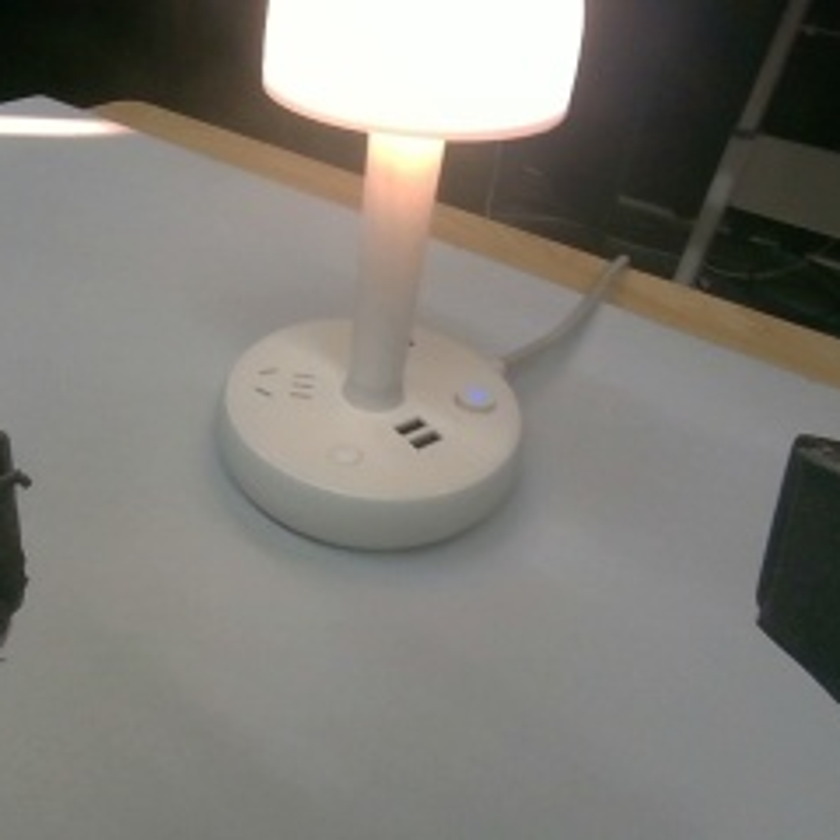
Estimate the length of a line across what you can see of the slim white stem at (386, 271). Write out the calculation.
Actual size: about 2.0 cm
Endpoints: (362, 269), (421, 276)
Size in the image = sqrt((421 - 362)^2 + (276 - 269)^2) = 59 px
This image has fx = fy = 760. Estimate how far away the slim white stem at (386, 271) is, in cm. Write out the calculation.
Depth = focal length * actual size / size in the image = 760 * 2.0 / 59 = 25.8 cm
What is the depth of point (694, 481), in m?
0.32
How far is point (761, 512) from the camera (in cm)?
30.3
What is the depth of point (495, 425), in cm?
28.6
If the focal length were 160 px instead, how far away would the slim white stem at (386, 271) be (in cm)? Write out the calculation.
Depth = focal length * actual size / size in the image = 160 * 2.0 / 59 = 5.4 cm
